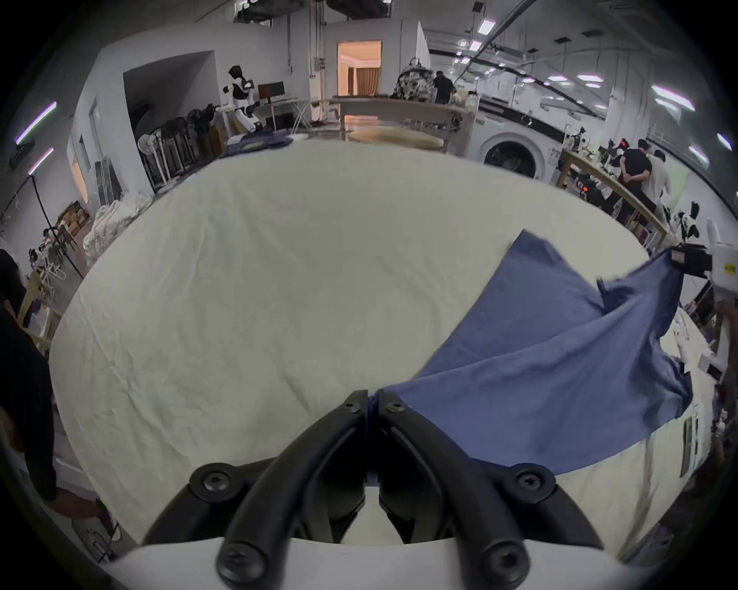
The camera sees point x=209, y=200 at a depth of 388 mm.
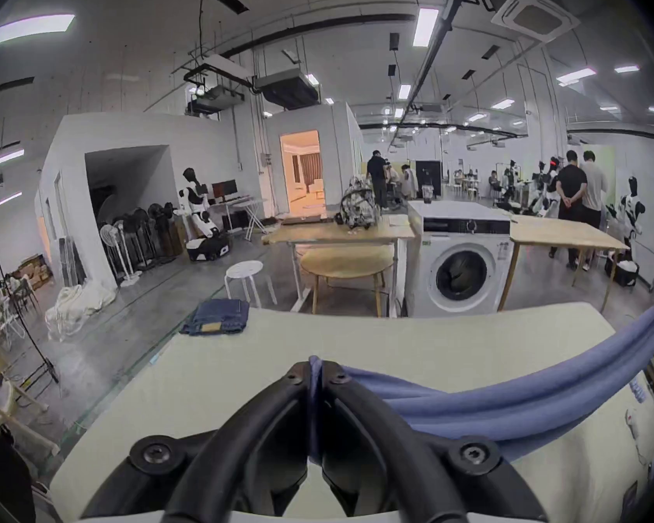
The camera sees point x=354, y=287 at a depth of 2197 mm.
